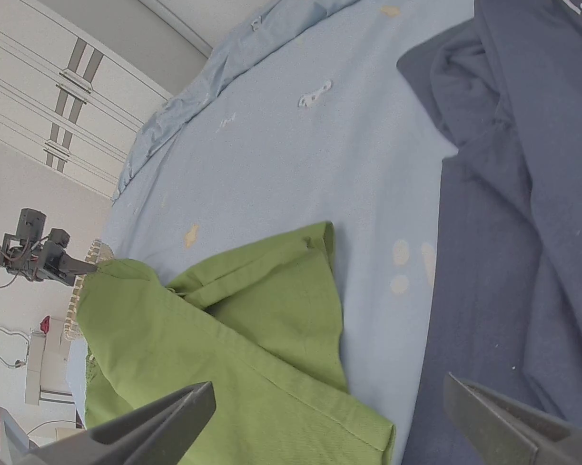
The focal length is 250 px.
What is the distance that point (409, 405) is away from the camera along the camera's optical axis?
0.09 meters

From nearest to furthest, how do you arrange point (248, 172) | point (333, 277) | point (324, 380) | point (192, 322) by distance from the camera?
point (324, 380) < point (333, 277) < point (192, 322) < point (248, 172)

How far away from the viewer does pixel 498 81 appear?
0.395 feet

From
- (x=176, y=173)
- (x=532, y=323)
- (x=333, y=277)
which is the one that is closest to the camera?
(x=532, y=323)

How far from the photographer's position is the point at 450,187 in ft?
0.42

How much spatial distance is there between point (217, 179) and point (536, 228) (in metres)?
0.35

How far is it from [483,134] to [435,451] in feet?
0.57

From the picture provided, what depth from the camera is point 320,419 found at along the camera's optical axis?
0.11 metres

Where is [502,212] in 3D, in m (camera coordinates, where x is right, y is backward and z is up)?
(0.109, -0.100, 0.014)

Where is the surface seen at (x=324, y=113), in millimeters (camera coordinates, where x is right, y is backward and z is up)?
(33, -251, 127)

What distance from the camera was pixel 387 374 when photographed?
0.11 meters

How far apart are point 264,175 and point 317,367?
20.4 cm

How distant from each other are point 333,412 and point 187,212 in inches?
13.57

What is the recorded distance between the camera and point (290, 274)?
0.547ft

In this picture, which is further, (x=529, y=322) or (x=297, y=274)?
(x=297, y=274)

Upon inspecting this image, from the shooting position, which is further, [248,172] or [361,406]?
[248,172]

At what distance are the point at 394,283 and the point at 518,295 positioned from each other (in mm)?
65

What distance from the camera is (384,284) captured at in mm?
132

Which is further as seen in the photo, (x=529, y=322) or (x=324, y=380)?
(x=324, y=380)

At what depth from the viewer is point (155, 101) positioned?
4.166 ft

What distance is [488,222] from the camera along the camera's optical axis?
0.343 ft

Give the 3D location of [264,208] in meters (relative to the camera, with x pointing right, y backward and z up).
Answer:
(-0.026, -0.240, 0.023)

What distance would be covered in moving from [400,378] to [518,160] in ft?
0.44
